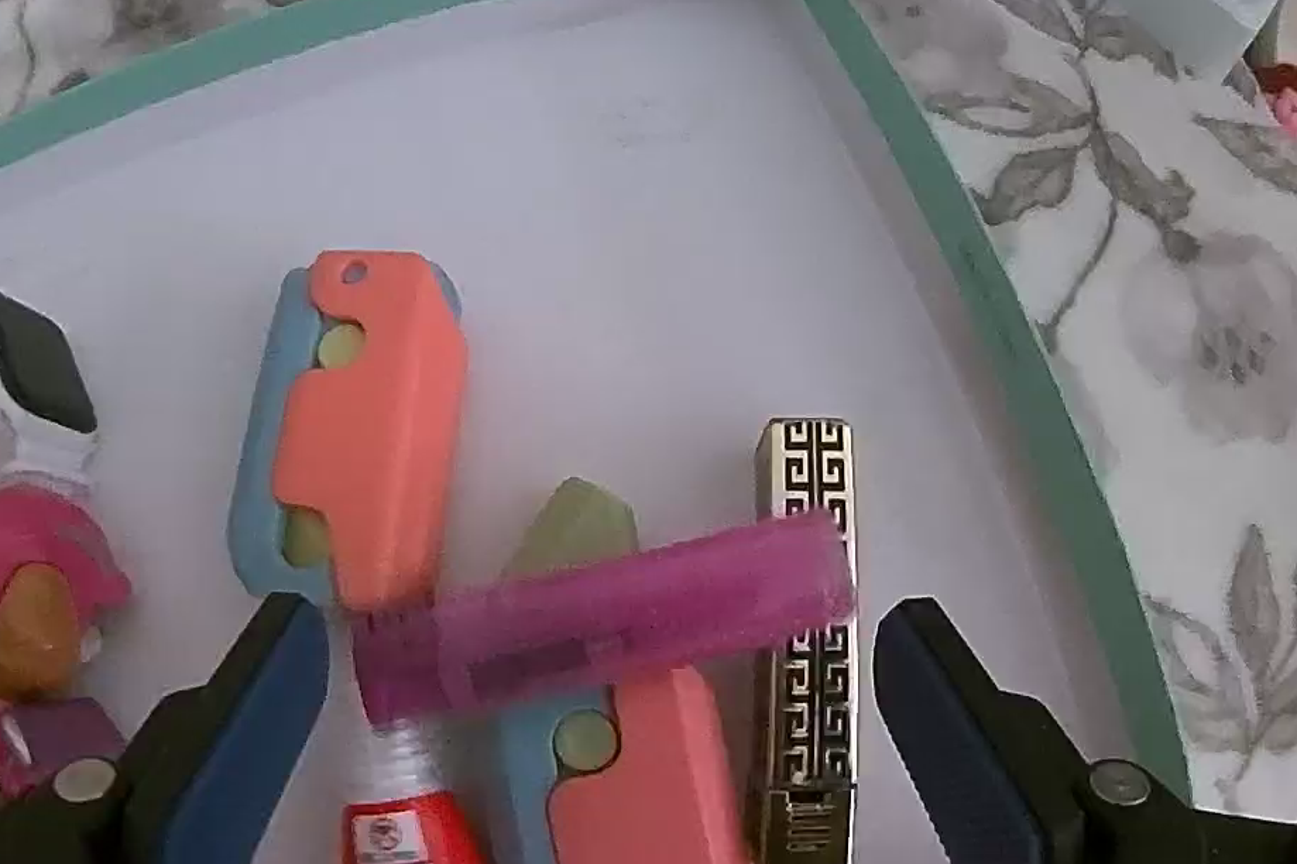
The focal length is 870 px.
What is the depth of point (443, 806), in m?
0.135
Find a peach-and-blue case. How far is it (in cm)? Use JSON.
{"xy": [649, 859], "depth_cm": 12.7}
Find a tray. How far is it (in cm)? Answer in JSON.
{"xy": [325, 26], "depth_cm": 19.4}
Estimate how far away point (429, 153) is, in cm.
20.2
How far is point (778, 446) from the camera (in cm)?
15.1
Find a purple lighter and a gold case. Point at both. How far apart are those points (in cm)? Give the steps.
Purple lighter: pixel (607, 619), depth ≈ 13.2 cm
Gold case: pixel (805, 647), depth ≈ 13.9 cm
Difference across the image ≈ 3.5 cm
Depth difference = 13.9 - 13.2 = 0.7 cm
Total distance = sqrt(difference across the image^2 + depth difference^2) = sqrt(3.5^2 + 0.7^2) = 3.6 cm
